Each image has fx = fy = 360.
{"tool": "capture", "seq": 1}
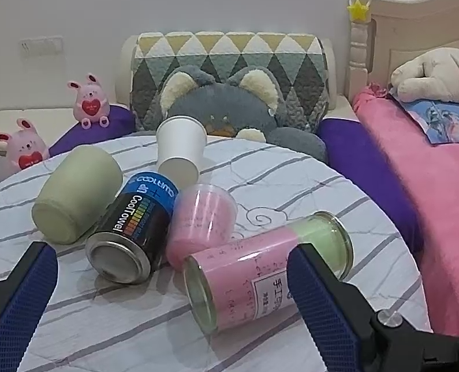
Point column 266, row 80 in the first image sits 104.3 centimetres from the camera.
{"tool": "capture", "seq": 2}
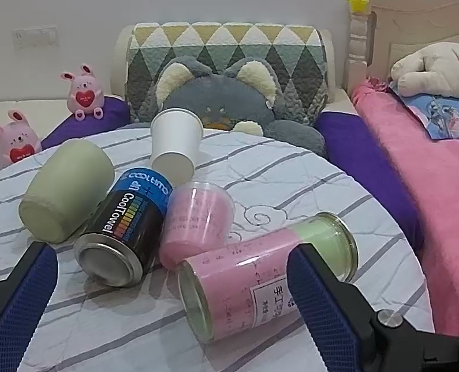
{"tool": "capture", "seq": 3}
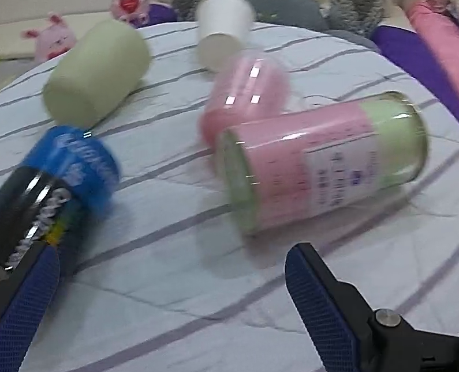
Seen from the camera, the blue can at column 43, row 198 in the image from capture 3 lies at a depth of 17.1 centimetres.
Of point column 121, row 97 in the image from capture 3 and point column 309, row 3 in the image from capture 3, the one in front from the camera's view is point column 121, row 97 in the image from capture 3.
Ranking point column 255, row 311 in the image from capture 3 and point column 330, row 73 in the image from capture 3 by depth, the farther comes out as point column 330, row 73 in the image from capture 3.
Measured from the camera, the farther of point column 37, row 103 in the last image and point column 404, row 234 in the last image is point column 37, row 103 in the last image.
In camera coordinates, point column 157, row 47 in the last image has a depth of 43.2 centimetres.
